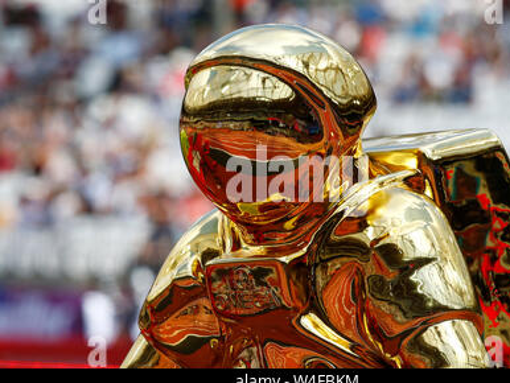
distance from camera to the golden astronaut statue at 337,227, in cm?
240.2 centimetres from the camera.
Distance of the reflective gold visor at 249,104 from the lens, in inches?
It's about 92.7 inches away.
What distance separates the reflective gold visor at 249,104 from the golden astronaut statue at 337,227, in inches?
Roughly 10.3 inches.
